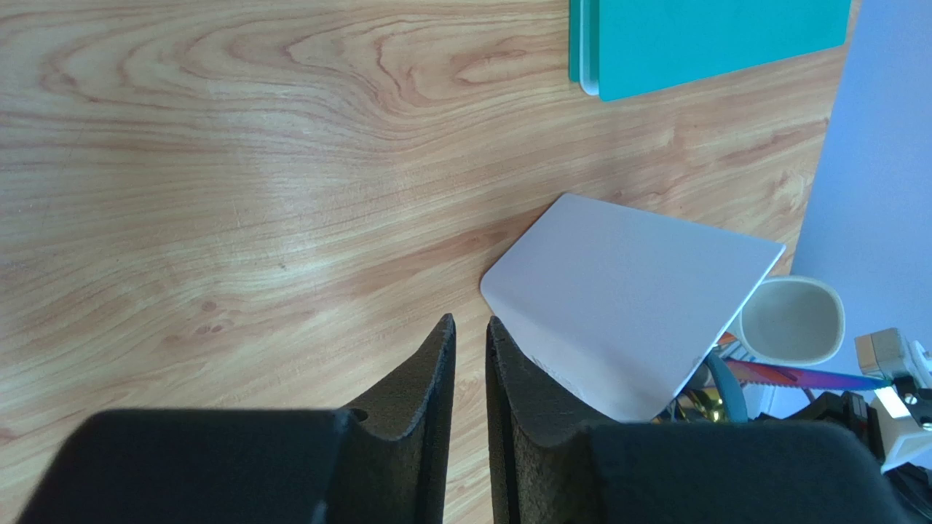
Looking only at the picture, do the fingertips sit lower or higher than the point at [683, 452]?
higher

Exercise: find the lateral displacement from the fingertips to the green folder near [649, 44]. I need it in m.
right: 0.106

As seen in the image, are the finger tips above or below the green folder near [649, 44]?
below

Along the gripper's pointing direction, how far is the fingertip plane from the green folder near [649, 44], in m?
0.207

